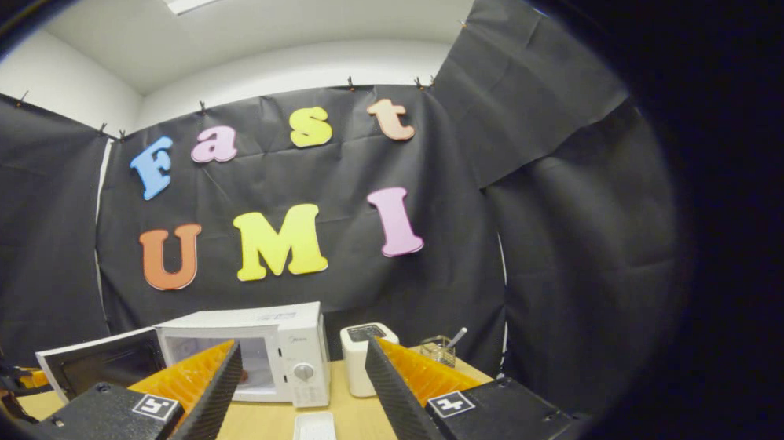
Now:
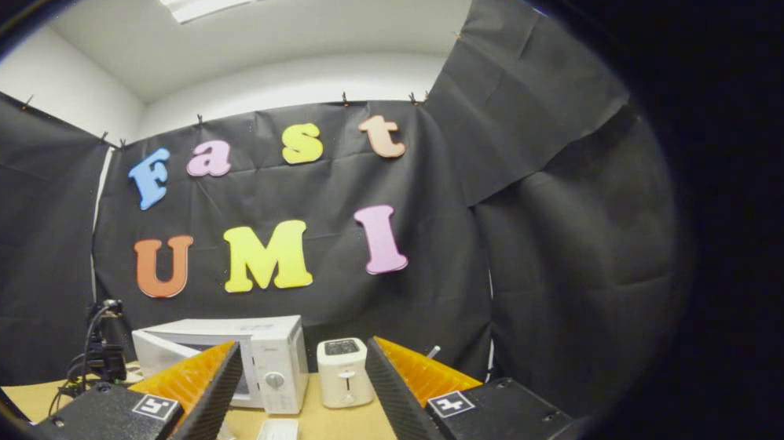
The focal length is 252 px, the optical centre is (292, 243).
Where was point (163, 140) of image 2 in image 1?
[164, 129]
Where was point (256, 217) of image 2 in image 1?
[266, 202]
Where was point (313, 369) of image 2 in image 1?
[336, 356]
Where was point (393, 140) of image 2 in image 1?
[402, 123]
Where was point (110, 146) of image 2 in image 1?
[109, 137]
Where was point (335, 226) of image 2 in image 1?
[348, 209]
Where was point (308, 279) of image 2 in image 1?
[323, 264]
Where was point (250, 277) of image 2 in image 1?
[264, 264]
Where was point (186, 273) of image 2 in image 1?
[196, 263]
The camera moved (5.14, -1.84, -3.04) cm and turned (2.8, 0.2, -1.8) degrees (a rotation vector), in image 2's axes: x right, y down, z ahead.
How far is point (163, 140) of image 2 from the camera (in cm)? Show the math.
In image 1: (164, 129)
Lens distortion: too large to triangulate
Depth ≈ 124.4 cm
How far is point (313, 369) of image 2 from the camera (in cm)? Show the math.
In image 1: (336, 356)
Lens distortion: too large to triangulate
Depth ≈ 86.7 cm
